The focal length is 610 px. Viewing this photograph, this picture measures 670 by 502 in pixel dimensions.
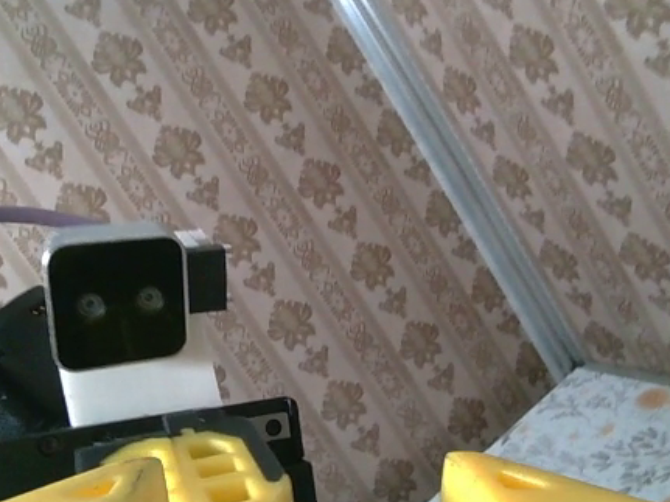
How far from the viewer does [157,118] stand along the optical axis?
30.07 inches

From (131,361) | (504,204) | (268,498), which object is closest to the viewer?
(268,498)

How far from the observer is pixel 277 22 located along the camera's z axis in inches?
32.43

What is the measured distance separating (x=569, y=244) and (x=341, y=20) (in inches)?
17.22

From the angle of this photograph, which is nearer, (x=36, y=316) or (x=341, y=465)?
(x=36, y=316)

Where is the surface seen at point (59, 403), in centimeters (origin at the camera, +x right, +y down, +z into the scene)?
(-11.5, 6.3, 24.5)

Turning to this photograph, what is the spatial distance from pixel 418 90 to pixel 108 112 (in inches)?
16.61

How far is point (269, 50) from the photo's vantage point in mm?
819

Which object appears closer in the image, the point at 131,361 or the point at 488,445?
the point at 131,361

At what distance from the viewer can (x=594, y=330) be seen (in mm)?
882

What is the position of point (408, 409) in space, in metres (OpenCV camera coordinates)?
(0.103, 0.226, 0.875)

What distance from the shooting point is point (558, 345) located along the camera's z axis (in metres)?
0.93

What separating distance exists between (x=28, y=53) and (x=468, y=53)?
537 mm

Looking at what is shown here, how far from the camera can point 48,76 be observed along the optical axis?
0.72m

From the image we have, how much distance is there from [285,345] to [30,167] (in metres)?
0.39

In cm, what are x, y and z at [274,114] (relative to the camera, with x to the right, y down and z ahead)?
(-8.3, -18.5, 81.9)

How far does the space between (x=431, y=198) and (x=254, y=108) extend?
287mm

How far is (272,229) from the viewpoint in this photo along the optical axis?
813 millimetres

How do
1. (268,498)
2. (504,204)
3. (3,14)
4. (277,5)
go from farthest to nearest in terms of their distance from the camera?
(504,204) > (277,5) > (3,14) > (268,498)

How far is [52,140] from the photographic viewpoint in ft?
2.35

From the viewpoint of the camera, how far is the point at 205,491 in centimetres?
15.0

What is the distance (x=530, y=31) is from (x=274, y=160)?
1.146 feet

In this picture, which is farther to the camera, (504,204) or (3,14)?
(504,204)
